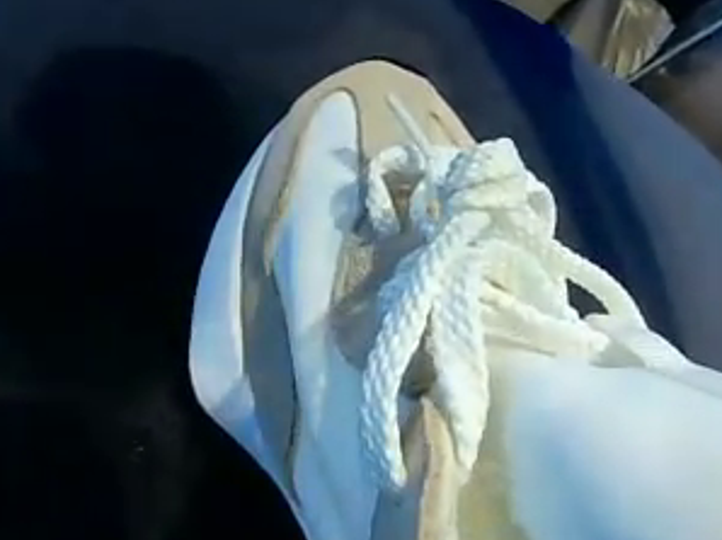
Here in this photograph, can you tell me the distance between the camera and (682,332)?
32.5 centimetres

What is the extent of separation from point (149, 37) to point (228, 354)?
168 mm

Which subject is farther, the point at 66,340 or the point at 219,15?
the point at 219,15

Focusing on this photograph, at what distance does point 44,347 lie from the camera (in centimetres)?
13.8

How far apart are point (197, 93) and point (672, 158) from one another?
475 millimetres

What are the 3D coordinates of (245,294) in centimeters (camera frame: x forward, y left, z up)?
(13.7, 3.1, -0.6)

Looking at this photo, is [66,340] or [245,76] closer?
[66,340]

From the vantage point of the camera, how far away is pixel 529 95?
1.132 feet

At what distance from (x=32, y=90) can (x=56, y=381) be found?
4.89 inches

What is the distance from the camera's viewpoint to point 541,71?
377 mm

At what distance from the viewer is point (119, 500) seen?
0.13 m

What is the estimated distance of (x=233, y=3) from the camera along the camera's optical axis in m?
0.25

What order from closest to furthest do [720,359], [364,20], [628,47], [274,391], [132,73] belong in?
[274,391] < [132,73] < [364,20] < [720,359] < [628,47]

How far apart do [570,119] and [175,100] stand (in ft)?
0.95

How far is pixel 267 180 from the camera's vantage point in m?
0.14

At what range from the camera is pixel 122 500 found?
12.9 cm

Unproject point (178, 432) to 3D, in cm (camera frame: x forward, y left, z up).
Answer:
(14.7, 5.8, -4.8)

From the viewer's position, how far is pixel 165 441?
0.471ft

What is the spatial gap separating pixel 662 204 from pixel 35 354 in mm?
459

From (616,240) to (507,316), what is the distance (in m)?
0.26

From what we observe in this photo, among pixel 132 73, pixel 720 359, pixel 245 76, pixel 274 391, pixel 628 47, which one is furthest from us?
pixel 628 47

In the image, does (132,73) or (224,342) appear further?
(132,73)

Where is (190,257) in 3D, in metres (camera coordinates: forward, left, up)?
(0.175, 0.060, 0.006)
